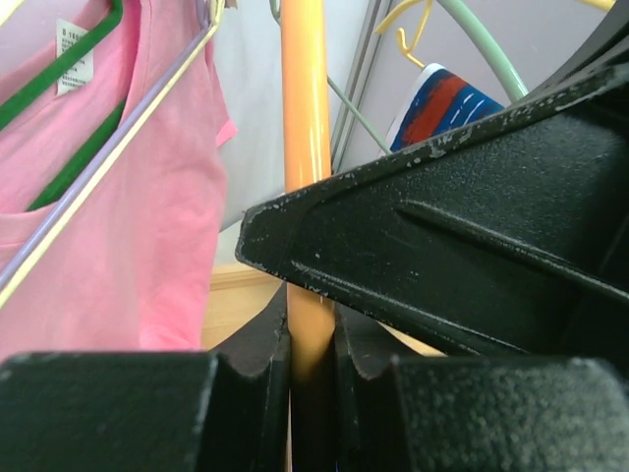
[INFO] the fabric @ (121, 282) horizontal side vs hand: left
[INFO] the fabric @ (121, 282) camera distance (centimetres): 33
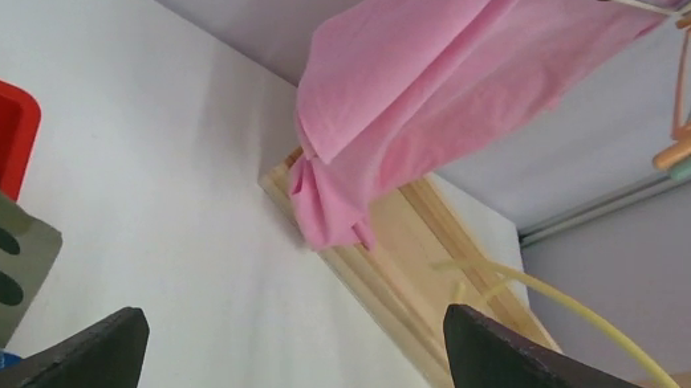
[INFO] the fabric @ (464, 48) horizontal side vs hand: right
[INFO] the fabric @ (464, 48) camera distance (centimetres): 38
